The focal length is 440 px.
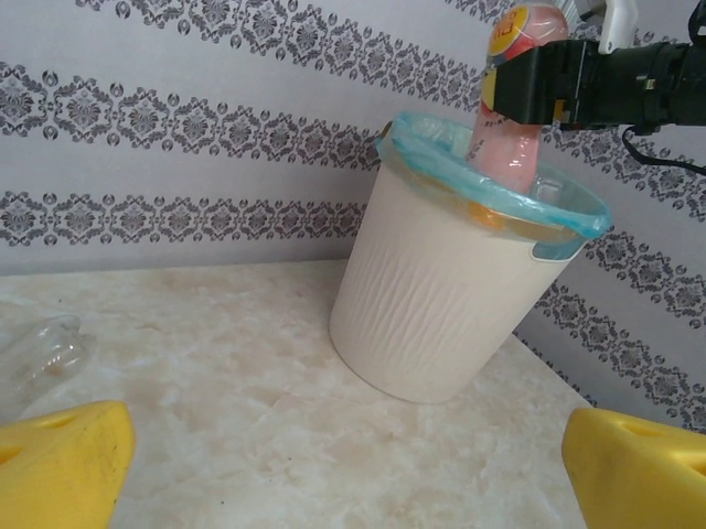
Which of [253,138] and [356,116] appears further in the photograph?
[356,116]

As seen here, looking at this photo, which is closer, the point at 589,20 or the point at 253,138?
the point at 589,20

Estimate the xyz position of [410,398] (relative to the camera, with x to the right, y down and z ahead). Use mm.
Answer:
(83, 165, 550)

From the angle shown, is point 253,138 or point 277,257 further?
point 277,257

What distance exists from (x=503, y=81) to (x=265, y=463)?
1.358 feet

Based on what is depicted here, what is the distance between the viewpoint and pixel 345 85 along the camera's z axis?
2.018ft

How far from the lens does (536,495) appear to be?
19.59 inches

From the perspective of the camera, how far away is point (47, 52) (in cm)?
41.0

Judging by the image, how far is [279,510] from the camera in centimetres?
38.5

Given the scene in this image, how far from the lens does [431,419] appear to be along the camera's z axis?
0.543m

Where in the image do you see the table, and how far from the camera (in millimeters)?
[243, 386], 486 millimeters

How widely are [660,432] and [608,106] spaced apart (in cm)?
33.7

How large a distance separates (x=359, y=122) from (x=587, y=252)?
0.453 meters

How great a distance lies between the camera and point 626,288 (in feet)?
2.313

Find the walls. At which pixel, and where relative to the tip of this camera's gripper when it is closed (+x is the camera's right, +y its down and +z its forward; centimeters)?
[167,121], offset (-21.1, -20.7, 41.5)

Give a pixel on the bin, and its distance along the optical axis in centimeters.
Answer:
(441, 320), 47.7 centimeters

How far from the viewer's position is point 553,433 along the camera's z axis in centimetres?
59.8

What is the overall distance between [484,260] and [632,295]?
428 mm

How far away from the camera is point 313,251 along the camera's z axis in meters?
0.780

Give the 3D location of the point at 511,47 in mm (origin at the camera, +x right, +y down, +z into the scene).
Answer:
(142, -189, 369)
